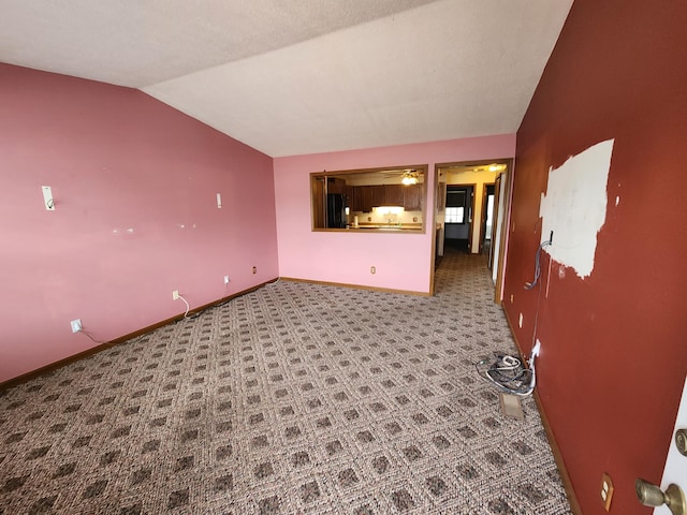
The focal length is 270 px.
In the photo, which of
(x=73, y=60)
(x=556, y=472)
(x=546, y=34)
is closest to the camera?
(x=556, y=472)

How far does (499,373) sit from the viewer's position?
91.0 inches

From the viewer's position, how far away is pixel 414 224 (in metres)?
7.19

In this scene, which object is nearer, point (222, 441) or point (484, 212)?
point (222, 441)

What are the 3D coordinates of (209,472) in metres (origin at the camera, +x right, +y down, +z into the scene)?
(-0.74, 1.19, 1.50)

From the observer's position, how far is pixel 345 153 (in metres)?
4.53

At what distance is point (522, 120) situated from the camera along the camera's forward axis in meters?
3.15

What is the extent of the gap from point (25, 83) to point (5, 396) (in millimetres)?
2507

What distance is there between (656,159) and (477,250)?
7.52m

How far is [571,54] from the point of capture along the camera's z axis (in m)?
1.59

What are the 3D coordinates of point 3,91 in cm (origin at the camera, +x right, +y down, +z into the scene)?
(-263, -129, 211)

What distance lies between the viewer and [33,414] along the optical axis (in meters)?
1.94

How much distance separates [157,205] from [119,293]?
1.07 m

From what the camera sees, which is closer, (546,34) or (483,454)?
(483,454)

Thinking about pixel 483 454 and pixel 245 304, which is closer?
pixel 483 454

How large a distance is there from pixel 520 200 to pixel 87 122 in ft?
14.8

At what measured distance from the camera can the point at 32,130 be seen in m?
2.26

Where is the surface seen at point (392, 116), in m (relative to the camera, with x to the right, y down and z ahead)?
(0.58, -1.68, 3.24)

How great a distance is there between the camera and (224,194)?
4.11 meters

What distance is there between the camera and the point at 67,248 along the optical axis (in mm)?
2520

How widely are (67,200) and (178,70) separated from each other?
1.57m

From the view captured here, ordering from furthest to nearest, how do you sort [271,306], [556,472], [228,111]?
[271,306] → [228,111] → [556,472]

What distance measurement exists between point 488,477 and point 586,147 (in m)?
1.75
